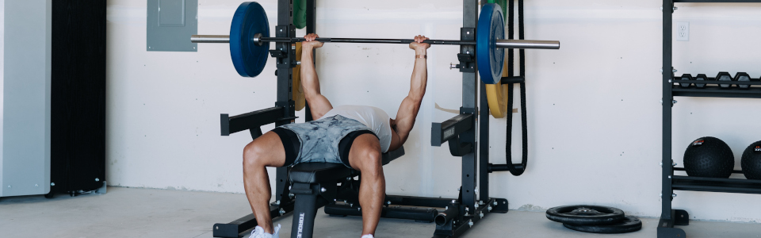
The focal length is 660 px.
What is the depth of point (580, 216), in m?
3.292
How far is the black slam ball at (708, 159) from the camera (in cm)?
301.8
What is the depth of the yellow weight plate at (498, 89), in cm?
348.8
